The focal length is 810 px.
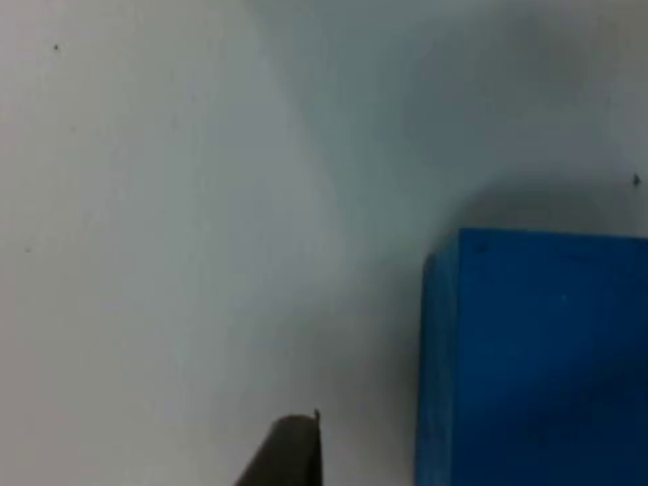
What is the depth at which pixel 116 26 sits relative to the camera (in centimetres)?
18.1

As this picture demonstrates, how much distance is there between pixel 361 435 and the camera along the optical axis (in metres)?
0.167

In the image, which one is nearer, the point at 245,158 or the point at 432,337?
the point at 432,337

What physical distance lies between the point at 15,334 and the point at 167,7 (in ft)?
0.253

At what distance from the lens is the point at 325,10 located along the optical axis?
0.182 metres

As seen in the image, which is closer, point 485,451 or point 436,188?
point 485,451

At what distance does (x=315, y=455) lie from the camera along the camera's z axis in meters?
0.107

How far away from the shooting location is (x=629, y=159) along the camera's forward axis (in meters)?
0.176

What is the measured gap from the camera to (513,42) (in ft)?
0.592

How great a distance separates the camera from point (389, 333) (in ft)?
0.560

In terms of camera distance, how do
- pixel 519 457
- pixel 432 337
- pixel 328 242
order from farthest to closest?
pixel 328 242, pixel 432 337, pixel 519 457

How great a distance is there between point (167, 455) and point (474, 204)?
0.083 m

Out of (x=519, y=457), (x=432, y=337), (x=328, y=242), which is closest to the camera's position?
(x=519, y=457)

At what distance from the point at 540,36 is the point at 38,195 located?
114 mm

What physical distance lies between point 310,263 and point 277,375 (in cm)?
2.5

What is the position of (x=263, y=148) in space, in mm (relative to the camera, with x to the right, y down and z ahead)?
(-13, -20, 177)

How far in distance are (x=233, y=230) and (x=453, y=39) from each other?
0.212 feet

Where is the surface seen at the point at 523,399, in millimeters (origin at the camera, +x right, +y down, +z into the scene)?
(29, 23, 117)

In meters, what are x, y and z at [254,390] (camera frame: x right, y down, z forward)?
(-0.014, 0.031, 0.169)

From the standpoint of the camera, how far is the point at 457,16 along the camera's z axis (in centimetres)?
18.1

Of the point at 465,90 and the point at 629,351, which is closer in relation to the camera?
the point at 629,351

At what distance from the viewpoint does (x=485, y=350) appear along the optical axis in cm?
11.8

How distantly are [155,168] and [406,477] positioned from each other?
8.4 cm
